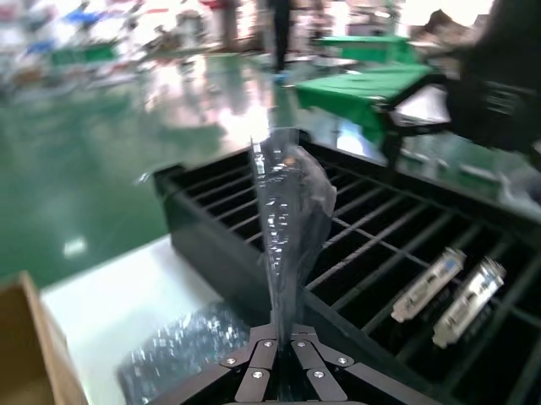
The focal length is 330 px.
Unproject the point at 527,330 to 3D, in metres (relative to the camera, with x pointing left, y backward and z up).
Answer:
(-0.263, -0.334, -0.132)

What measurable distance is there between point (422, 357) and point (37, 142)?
4.124m

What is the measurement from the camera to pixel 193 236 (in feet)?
1.686

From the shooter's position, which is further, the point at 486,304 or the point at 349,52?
the point at 349,52

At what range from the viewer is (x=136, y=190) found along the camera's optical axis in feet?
8.131

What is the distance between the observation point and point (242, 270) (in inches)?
16.55

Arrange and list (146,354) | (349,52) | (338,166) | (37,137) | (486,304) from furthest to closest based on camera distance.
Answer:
(349,52)
(37,137)
(338,166)
(146,354)
(486,304)

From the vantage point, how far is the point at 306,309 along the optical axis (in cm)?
33.4

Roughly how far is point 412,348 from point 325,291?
0.115 metres

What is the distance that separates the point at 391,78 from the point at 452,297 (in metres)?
1.951

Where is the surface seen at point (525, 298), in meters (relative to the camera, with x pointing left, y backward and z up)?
(-0.284, -0.362, -0.108)

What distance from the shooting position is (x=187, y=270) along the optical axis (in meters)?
0.587

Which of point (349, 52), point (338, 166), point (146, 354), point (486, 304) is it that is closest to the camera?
point (486, 304)

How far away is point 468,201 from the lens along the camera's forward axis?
49.0 cm

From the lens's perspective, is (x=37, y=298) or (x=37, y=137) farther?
(x=37, y=137)

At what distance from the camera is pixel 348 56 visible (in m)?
4.764

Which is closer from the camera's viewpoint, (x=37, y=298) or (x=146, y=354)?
(x=37, y=298)

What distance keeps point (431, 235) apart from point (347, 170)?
213 millimetres

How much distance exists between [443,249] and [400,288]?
9.4 centimetres

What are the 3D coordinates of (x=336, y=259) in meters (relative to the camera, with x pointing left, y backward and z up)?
(-0.091, -0.448, -0.079)

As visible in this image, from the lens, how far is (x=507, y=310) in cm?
33.8

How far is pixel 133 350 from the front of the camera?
0.450 meters

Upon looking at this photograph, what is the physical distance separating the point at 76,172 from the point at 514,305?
10.203ft
